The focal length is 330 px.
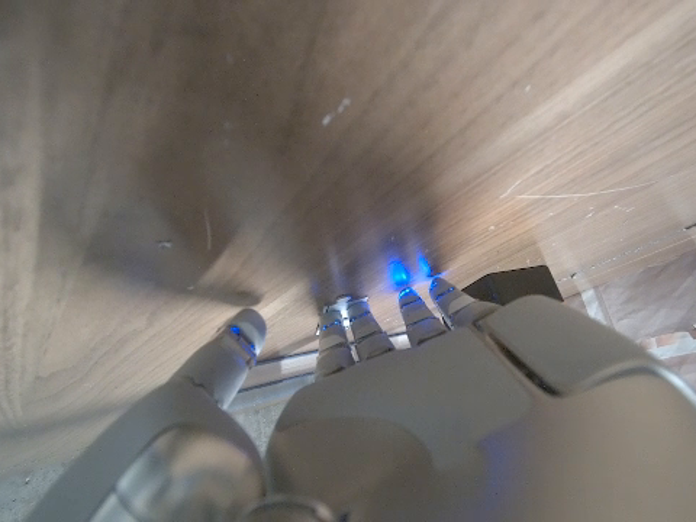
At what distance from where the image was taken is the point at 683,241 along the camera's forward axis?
0.376 meters

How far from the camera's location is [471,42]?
63mm

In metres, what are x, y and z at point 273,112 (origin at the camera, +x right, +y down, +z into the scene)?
(-0.015, -0.028, 0.068)

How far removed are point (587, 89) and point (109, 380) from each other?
10.87 inches

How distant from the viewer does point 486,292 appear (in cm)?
23.3

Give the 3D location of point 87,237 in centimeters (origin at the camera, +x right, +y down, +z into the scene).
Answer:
(-6.7, -0.6, 9.0)

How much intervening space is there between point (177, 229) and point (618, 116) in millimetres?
139

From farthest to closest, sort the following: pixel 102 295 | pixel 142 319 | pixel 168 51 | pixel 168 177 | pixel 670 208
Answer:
1. pixel 670 208
2. pixel 142 319
3. pixel 102 295
4. pixel 168 177
5. pixel 168 51

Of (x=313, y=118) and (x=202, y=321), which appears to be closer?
(x=313, y=118)

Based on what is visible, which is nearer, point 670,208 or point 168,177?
point 168,177

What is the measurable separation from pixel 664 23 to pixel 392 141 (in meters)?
0.066

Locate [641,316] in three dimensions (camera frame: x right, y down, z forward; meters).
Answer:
(0.493, 0.086, 0.502)

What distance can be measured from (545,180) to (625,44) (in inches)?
2.28

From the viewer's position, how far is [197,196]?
0.086 meters

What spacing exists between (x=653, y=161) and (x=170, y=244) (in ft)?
0.652

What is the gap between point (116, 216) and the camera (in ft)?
0.280

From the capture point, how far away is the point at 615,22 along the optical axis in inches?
2.61

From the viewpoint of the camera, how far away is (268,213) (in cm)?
9.9

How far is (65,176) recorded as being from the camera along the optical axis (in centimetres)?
7.1

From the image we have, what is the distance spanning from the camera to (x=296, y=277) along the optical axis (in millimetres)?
148

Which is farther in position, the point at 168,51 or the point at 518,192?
the point at 518,192

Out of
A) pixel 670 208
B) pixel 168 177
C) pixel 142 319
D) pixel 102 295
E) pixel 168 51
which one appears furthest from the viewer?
pixel 670 208

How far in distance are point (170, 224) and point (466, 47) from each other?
0.272 ft
